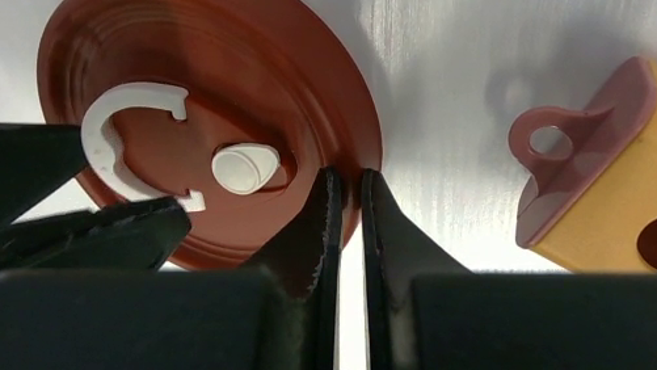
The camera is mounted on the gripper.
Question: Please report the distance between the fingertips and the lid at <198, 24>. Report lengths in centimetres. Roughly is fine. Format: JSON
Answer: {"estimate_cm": 6}

